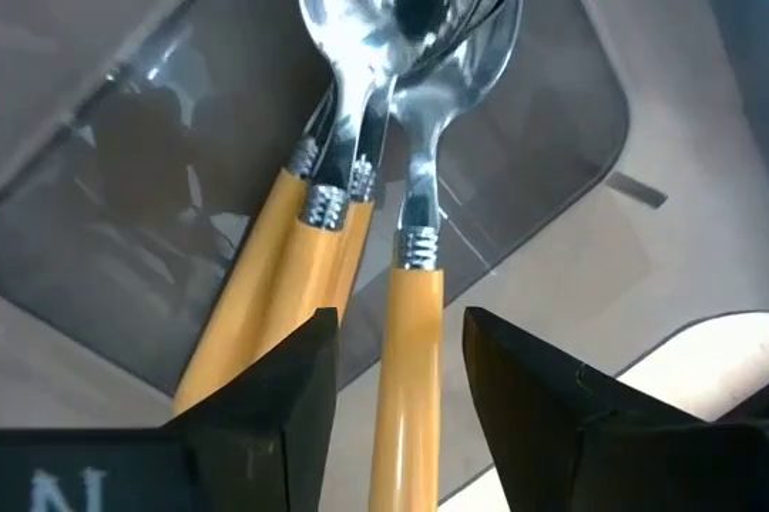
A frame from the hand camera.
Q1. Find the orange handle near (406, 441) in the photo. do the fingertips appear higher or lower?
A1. higher

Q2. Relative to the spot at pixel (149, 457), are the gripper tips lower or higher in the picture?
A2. higher

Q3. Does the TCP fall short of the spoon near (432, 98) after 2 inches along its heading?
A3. no

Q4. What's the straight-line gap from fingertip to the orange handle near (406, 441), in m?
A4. 0.031 metres

